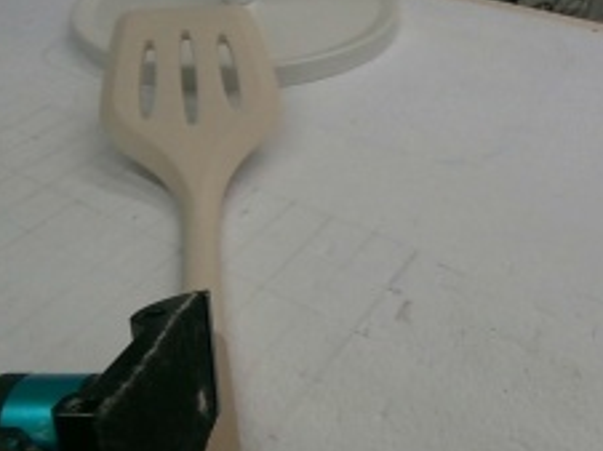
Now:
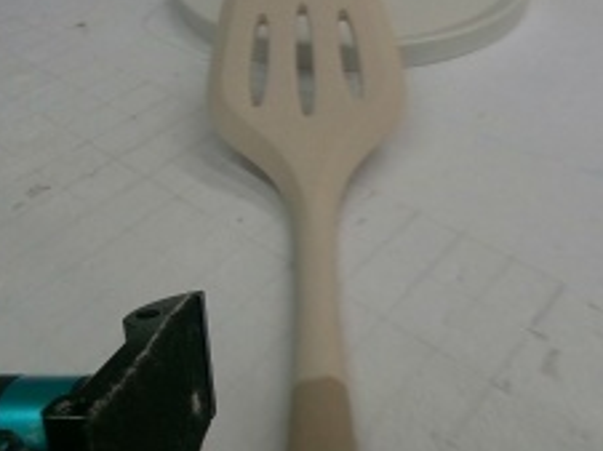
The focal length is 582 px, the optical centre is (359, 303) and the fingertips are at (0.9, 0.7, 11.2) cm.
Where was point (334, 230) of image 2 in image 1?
[220, 220]
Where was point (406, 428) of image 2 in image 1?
[280, 370]
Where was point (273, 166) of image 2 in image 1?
[163, 169]
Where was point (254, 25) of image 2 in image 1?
[142, 50]
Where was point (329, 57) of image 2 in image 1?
[211, 75]
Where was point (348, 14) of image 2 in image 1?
[227, 39]
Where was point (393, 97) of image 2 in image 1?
[269, 107]
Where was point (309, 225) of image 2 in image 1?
[196, 217]
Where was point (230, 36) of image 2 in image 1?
[120, 59]
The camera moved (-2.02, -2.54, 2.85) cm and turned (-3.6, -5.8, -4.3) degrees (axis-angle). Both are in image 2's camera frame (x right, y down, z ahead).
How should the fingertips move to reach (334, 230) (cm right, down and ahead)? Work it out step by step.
In image 1: (220, 220)
Lens distortion: small
Corrected for the turn = (220, 220) rotated by (3.6, 5.8, 4.3) degrees = (288, 176)
Disparity in y = 176 - 230 = -54 px
Pixels from centre = 176 - 303 = -127 px
Depth = (focal length · move down - pixels from centre · move ahead) / disparity = (582 · (-2.54) - (-127) · 2.85) / (-54) = (-1478.28 - (-361.95)) / (-54) = -1116.33 / (-54) = 20.7 cm
Right of the camera = (x - centre x) · depth / focal length = (334 - 359) · 20.7 / 582 = -0.9 cm
Down from the camera = (y - centre y) · depth / focal length = (230 - 303) · 20.7 / 582 = -2.6 cm
From the fingertips = (right, down, depth) - fingertips = (-0.9, -2.6, 20.7) - (0.9, 0.7, 11.2) = (-1.8, -3.3, 9.5) cm
Between the fingers? no
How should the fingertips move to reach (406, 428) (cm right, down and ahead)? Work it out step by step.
In image 1: (280, 370)
Lens distortion: small
Corrected for the turn = (280, 370) rotated by (3.6, 5.8, 4.3) degrees = (336, 329)
Disparity in y = 329 - 428 = -99 px
Pixels from centre = 329 - 303 = 26 px
Depth = (focal length · move down - pixels from centre · move ahead) / disparity = (582 · (-2.54) - 26 · 2.85) / (-99) = (-1478.28 - 74.1) / (-99) = -1552.38 / (-99) = 15.7 cm
Right of the camera = (x - centre x) · depth / focal length = (406 - 359) · 15.7 / 582 = 1.3 cm
Down from the camera = (y - centre y) · depth / focal length = (428 - 303) · 15.7 / 582 = 3.4 cm
From the fingertips = (right, down, depth) - fingertips = (1.3, 3.4, 15.7) - (0.9, 0.7, 11.2) = (0.4, 2.7, 4.5) cm
Between the fingers? no
